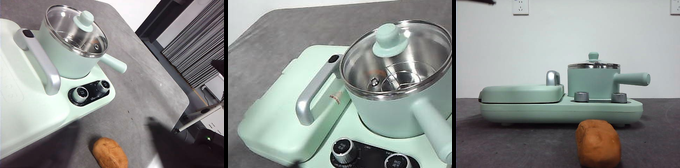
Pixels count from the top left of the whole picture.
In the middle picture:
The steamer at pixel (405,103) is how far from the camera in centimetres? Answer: around 35.8 cm
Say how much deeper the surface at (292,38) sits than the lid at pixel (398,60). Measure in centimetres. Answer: around 48.6 cm
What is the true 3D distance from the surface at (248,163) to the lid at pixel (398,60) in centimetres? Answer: around 35.8 cm
